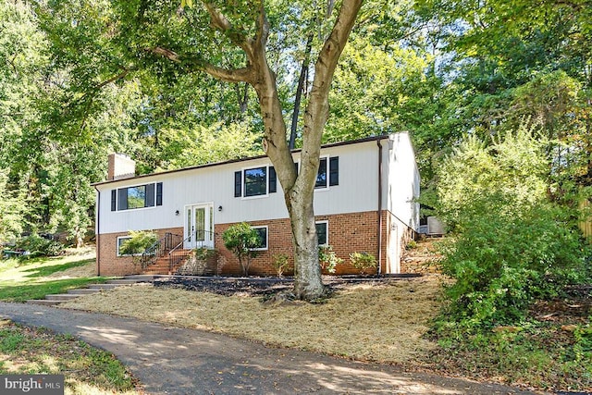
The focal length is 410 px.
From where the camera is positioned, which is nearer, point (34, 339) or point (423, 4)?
point (34, 339)

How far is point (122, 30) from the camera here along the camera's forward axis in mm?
10383

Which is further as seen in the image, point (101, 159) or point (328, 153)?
point (101, 159)

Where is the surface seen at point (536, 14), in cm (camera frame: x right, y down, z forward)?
(554, -423, 946)

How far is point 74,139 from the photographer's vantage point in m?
12.7

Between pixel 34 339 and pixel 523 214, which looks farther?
pixel 523 214

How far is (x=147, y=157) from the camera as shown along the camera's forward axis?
102 feet

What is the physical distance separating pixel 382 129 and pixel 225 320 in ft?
57.1

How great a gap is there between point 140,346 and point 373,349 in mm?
3879

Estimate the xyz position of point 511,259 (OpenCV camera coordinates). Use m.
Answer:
(3.82, 1.10, 7.27)

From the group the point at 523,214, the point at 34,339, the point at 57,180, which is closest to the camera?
the point at 34,339

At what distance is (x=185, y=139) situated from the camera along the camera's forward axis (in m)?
27.1

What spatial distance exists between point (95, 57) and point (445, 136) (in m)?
18.1

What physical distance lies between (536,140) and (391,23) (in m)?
15.6

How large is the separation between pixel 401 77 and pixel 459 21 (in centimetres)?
538

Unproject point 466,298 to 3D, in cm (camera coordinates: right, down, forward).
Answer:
(329, 195, 791)

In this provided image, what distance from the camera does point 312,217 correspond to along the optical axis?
406 inches

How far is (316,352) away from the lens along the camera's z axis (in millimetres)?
6812

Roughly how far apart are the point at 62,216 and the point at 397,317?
2422cm

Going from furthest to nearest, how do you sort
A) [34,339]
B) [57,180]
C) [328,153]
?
[57,180], [328,153], [34,339]

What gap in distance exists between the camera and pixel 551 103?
1429 centimetres

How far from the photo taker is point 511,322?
22.9ft

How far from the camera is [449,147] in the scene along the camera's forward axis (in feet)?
68.7
